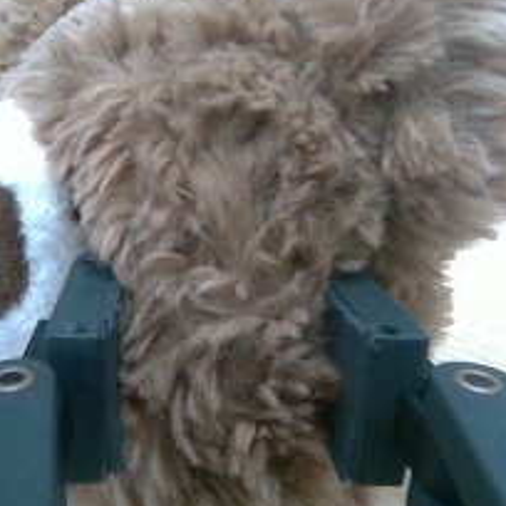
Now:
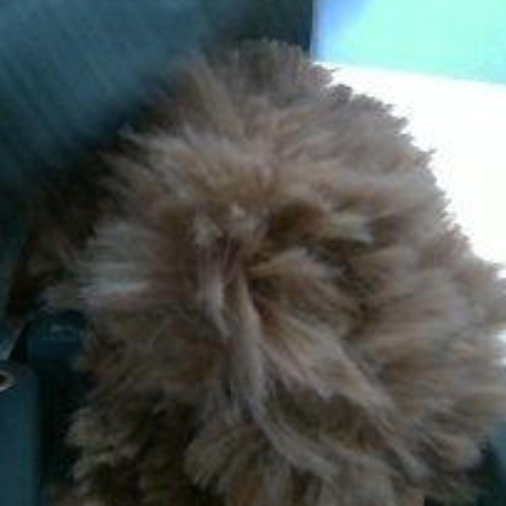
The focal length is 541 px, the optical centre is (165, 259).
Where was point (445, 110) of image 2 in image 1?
hidden
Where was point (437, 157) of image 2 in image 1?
hidden
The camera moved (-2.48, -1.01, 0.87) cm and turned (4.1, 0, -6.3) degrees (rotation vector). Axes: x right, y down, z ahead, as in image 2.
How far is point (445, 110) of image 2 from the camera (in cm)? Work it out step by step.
Match in image 1: hidden, so can't triangulate
Depth by eye ~ 36.4 cm
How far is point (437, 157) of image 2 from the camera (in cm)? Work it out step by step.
Match in image 1: hidden, so can't triangulate
Depth by eye ~ 31.1 cm
